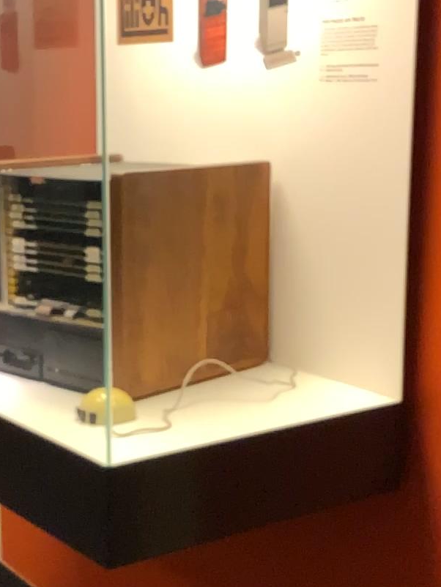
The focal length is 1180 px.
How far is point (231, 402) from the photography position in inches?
75.0

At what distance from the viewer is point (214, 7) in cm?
224

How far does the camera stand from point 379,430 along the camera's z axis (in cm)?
194

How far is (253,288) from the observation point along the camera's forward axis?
2078mm

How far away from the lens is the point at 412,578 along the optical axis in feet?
6.59

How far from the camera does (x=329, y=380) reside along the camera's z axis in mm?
2035

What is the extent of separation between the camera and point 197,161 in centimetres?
229

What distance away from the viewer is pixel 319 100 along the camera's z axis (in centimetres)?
204

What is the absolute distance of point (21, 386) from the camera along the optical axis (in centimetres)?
199
